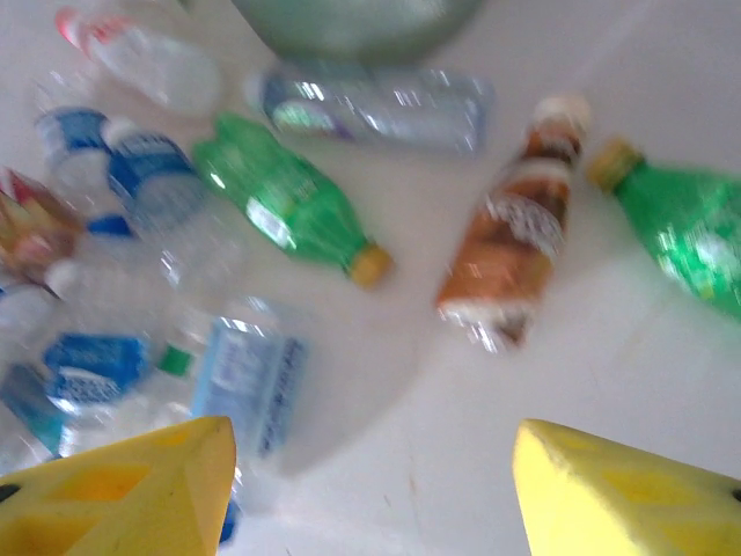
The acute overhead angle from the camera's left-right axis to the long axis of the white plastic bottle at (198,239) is 61°.
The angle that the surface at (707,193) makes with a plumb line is 64°.
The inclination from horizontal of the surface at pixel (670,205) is 40°.
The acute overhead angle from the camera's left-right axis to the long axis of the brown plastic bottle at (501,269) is 65°.
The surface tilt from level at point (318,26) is 89°.
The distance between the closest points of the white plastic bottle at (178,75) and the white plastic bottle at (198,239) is 2.2 cm.
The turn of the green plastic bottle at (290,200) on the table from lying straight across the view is 41°.
